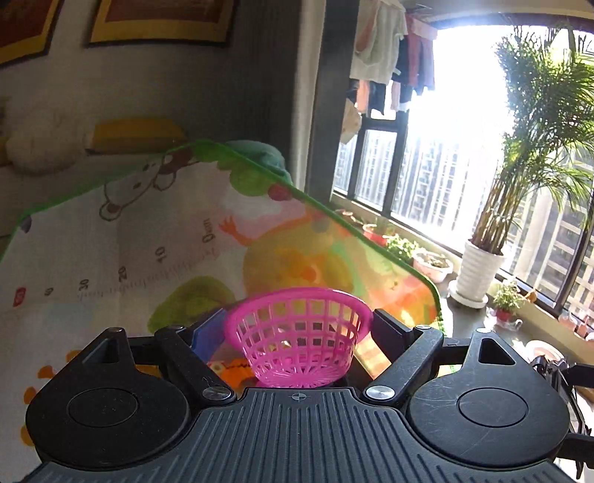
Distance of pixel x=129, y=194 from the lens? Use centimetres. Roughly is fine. Around 54 centimetres.
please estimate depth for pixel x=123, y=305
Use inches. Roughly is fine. Roughly 17 inches from the viewpoint.
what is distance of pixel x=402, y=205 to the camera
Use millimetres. About 2731 millimetres from the camera.
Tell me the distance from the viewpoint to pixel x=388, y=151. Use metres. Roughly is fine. About 2.76 metres.
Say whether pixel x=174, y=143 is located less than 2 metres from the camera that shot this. yes
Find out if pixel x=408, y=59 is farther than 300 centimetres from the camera no
